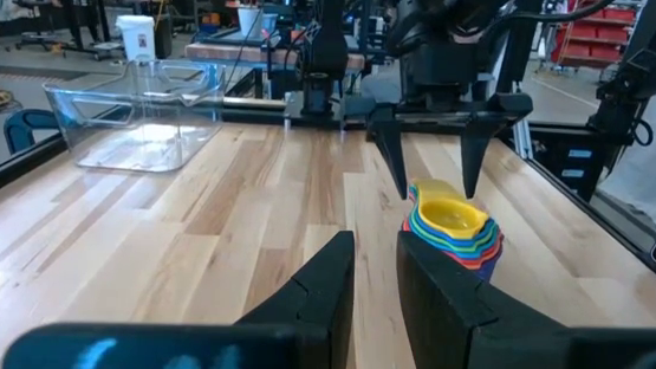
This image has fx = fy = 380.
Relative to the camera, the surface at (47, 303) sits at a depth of 30.9cm.
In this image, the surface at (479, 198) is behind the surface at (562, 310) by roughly 18.4cm.
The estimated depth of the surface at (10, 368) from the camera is 3.8cm.
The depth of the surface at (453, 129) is 74.6cm.
